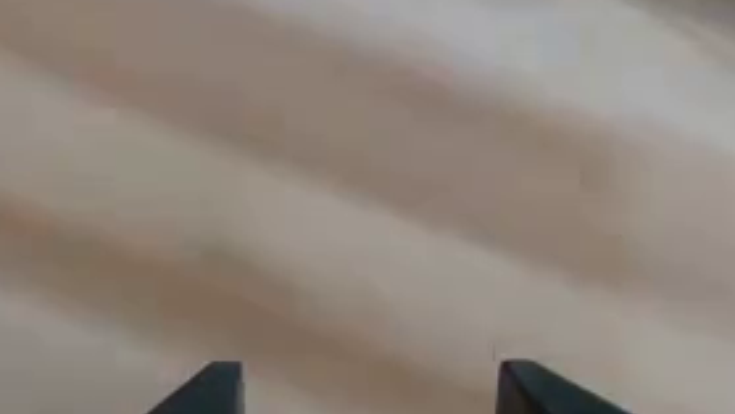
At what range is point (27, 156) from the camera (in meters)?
0.17

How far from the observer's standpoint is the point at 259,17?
19.3cm

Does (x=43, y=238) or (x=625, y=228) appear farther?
(x=625, y=228)

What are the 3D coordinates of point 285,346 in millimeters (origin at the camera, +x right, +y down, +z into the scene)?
(-17, 29, 178)

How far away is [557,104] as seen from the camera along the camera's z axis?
20.6 centimetres

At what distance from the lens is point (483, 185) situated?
19.7cm

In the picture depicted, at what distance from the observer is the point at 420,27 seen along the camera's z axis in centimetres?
20.2

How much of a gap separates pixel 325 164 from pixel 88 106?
0.173 feet

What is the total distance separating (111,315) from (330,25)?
0.08 m

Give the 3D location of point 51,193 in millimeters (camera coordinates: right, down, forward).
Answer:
(-66, -3, 173)

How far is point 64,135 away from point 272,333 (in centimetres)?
6.1

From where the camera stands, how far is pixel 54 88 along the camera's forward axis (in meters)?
0.18

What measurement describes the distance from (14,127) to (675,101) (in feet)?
0.50

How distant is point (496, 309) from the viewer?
19.1cm

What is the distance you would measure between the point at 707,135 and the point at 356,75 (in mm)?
87

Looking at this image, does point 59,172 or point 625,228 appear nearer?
point 59,172

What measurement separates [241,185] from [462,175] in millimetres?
50

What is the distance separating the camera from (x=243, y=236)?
181 mm

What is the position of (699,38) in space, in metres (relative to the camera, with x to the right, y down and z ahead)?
(0.082, -0.042, 0.219)

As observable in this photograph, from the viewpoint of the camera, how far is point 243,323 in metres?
0.18

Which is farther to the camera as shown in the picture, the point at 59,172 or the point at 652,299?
the point at 652,299
